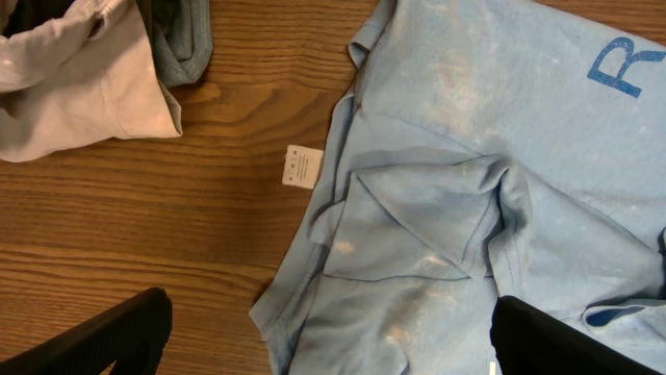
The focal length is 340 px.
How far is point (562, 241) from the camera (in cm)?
20.6
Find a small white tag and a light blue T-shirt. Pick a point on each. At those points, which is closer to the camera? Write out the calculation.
Small white tag: at (304, 157), depth ≈ 22.4 cm
Light blue T-shirt: at (489, 197), depth ≈ 20.2 cm
Compare the depths: 20.2 < 22.4
Closer to the camera: light blue T-shirt
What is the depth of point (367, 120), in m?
0.215
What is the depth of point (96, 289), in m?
0.246
